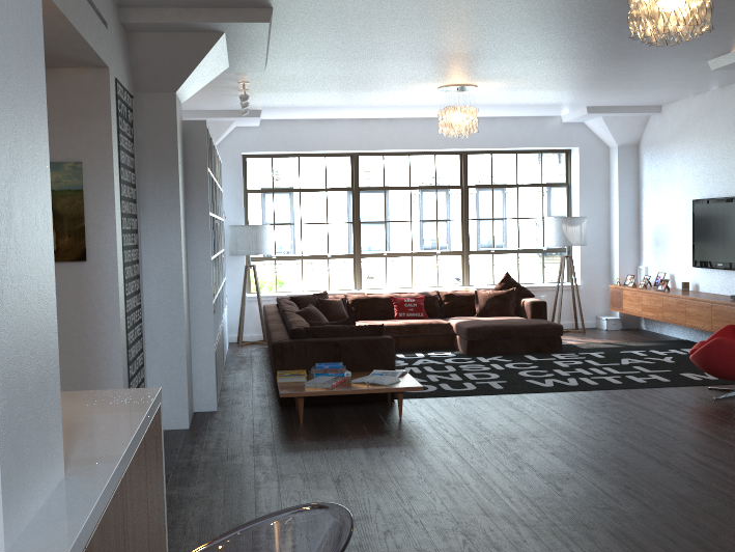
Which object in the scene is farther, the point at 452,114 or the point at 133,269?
the point at 452,114

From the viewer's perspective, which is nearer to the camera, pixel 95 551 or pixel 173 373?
pixel 95 551

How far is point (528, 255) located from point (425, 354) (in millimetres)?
3301

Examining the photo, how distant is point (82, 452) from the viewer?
8.73ft

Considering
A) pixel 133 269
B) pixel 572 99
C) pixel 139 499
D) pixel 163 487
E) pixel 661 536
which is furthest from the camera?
pixel 572 99

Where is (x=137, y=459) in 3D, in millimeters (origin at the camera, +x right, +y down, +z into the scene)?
(-737, 586, 2930)

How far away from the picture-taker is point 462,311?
1181 centimetres

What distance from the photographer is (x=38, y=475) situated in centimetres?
212

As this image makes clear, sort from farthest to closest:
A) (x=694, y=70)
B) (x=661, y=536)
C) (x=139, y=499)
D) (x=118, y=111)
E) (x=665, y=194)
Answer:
(x=665, y=194) > (x=694, y=70) > (x=118, y=111) > (x=661, y=536) > (x=139, y=499)

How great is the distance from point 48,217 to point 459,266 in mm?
11111

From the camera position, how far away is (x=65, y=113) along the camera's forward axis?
18.2 ft

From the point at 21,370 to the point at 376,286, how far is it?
1113 centimetres

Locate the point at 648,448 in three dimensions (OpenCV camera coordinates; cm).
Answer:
(185, 113, 604)

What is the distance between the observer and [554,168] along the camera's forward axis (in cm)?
1334

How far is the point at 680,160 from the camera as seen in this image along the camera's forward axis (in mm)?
11557

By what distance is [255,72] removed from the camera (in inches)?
322

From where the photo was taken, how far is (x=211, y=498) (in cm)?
514

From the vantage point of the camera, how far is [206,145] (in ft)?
24.8

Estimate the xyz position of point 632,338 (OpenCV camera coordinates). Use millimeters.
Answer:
(3392, 803, 11760)

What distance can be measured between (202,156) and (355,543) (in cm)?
413

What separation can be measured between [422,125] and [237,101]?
307 centimetres

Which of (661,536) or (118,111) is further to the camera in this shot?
(118,111)

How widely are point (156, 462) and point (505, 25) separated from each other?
473cm
